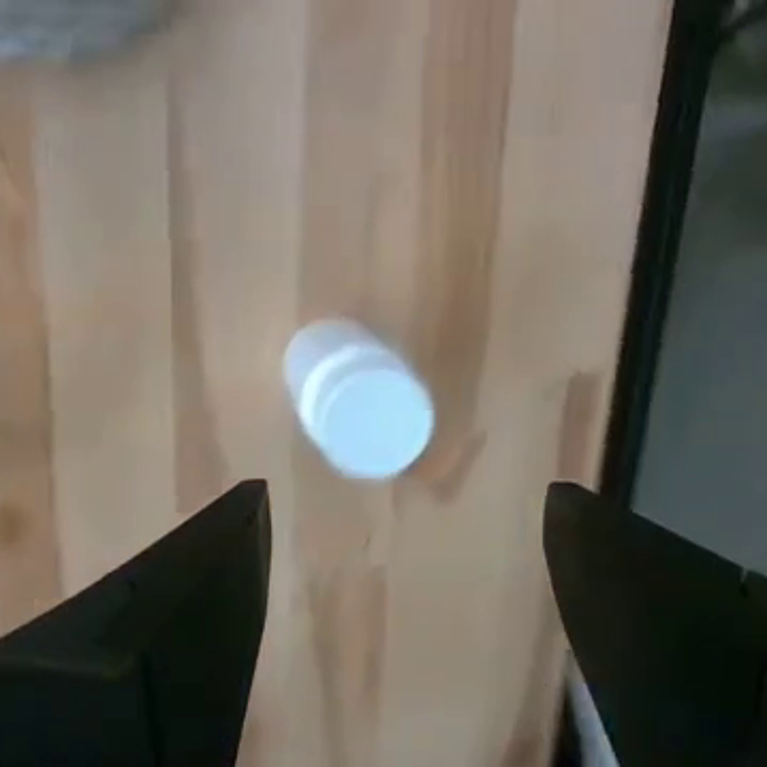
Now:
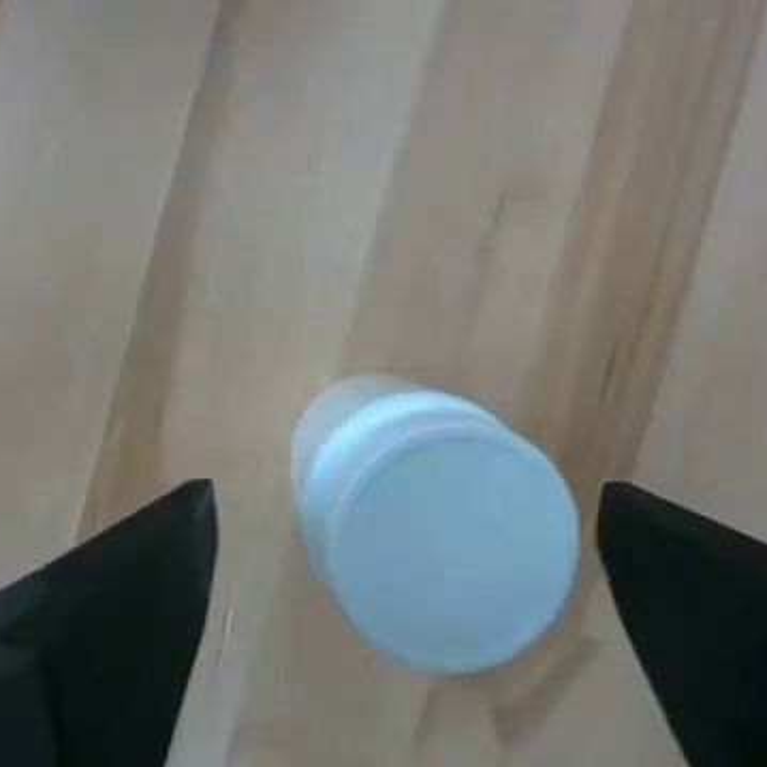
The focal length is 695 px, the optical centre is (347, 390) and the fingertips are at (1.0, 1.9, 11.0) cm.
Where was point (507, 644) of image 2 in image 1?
[402, 458]
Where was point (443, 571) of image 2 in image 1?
[367, 436]
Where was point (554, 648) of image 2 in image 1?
[455, 446]
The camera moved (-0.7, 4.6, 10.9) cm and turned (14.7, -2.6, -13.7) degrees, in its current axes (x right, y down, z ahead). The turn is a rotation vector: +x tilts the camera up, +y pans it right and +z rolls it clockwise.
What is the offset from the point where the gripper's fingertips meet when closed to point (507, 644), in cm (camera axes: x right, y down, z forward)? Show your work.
Same point in image 1: (402, 458)
Lens distortion: small
Without the rotation = (402, 458) rotated by (-14.7, 2.6, 13.7) degrees = (397, 662)
Parallax in x = 397 - 507 = -110 px
Pixels from centre = 397 - 347 = 50 px
Depth = (focal length * move right - pixels from centre * move ahead) / parallax = (695 * (-0.7) - 50 * 10.9) / (-110) = (-486.5 - 545) / (-110) = -1031.5 / (-110) = 9.4 cm
Right of the camera = (x - centre x) * depth / focal length = (507 - 347) * 9.4 / 695 = 2.2 cm
Down from the camera = (y - centre y) * depth / focal length = (644 - 390) * 9.4 / 695 = 3.4 cm
Offset = (right, down, depth) - fingertips = (2.2, 3.4, 9.4) - (1.0, 1.9, 11.0) = (1.2, 1.5, -1.6) cm
Between the fingers? yes
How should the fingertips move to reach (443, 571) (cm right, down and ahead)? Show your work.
Same point in image 1: (367, 436)
Lens distortion: small
Without the rotation = (367, 436) rotated by (-14.7, 2.6, 13.7) degrees = (366, 629)
Parallax in x = 366 - 443 = -77 px
Pixels from centre = 366 - 347 = 19 px
Depth = (focal length * move right - pixels from centre * move ahead) / parallax = (695 * (-0.7) - 19 * 10.9) / (-77) = (-486.5 - 207.1) / (-77) = -693.6 / (-77) = 9.0 cm
Right of the camera = (x - centre x) * depth / focal length = (443 - 347) * 9.0 / 695 = 1.2 cm
Down from the camera = (y - centre y) * depth / focal length = (571 - 390) * 9.0 / 695 = 2.3 cm
Offset = (right, down, depth) - fingertips = (1.2, 2.3, 9.0) - (1.0, 1.9, 11.0) = (0.2, 0.4, -2.0) cm
Between the fingers? yes
